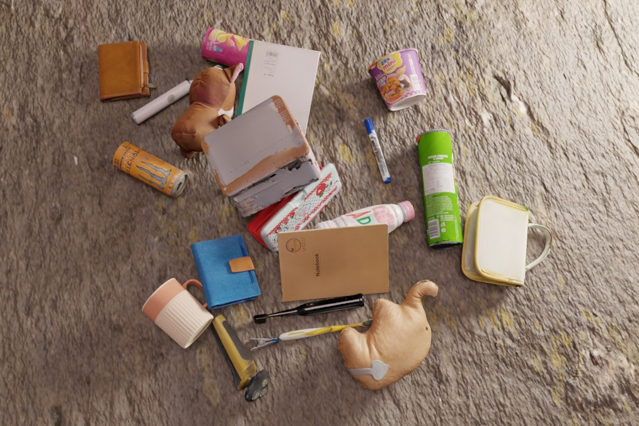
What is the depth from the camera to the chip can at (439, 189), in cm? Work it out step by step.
Edges: (433, 129), (446, 247)
Physical span parallel to the image plane ≈ 23.6 cm
Apparent span = √((446 - 433)² + (247 - 129)²) = 119 px
Focal length ≈ 580 px
Distance from the camera = focal length × physical span / apparent span = 580 × 23.6 / 119 = 115.0 cm
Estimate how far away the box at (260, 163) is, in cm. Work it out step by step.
Edges: (217, 181), (303, 133)
Physical span parallel to the image plane ≈ 18.4 cm
Apparent span = √((303 - 217)² + (181 - 133)²) = 98 px
Distance from the camera = focal length × physical span / apparent span = 580 × 18.4 / 98 = 108.9 cm
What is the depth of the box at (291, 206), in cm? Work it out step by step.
Edges: (257, 240), (337, 170)
Physical span parallel to the image plane ≈ 20.7 cm
Apparent span = √((337 - 257)² + (240 - 170)²) = 106 px
Distance from the camera = focal length × physical span / apparent span = 580 × 20.7 / 106 = 113.3 cm
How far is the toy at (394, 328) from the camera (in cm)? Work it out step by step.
Edges: (346, 369), (438, 287)
Physical span parallel to the image plane ≈ 22.5 cm
Apparent span = √((438 - 346)² + (369 - 287)²) = 123 px
Distance from the camera = focal length × physical span / apparent span = 580 × 22.5 / 123 = 106.1 cm
